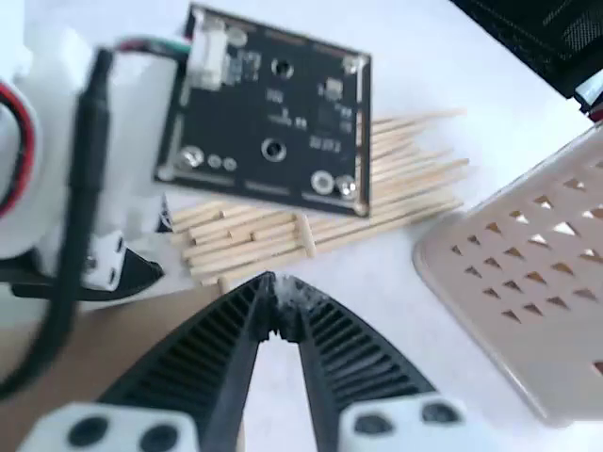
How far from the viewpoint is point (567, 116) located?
0.40m

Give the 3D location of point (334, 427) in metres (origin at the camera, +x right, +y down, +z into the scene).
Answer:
(0.004, 0.038, 0.080)

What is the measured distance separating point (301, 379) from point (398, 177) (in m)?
0.15

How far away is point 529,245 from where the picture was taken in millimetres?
214

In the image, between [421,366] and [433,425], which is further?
[421,366]

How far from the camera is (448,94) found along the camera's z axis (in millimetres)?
359

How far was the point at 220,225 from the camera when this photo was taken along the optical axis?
0.779 feet

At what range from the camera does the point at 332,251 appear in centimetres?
25.6

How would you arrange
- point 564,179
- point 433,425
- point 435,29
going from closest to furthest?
point 433,425 → point 564,179 → point 435,29

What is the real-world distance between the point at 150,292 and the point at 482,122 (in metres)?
0.29

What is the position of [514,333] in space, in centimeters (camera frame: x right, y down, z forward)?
(11.6, 6.1, 24.3)

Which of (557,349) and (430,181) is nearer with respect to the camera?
(557,349)

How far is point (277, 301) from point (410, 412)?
2.23 inches

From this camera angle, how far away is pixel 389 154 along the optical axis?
30.8 cm

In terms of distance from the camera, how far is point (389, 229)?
0.909ft

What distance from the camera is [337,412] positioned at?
0.08 m

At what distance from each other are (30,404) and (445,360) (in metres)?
0.21

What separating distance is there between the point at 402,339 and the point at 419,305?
2.6 cm

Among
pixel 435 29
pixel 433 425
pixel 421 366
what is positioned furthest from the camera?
pixel 435 29

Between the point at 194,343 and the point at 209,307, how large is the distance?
0.051 feet

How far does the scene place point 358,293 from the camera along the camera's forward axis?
0.25 m

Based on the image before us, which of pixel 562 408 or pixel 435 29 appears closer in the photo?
pixel 562 408

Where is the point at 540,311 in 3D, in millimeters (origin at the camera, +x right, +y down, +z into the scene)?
(120, 44, 223)
